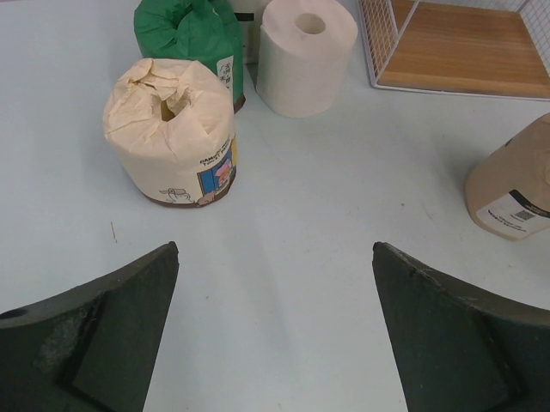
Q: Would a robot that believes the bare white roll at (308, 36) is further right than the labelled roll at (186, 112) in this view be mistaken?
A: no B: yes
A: A
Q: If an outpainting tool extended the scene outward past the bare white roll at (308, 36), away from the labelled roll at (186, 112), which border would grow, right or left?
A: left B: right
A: B
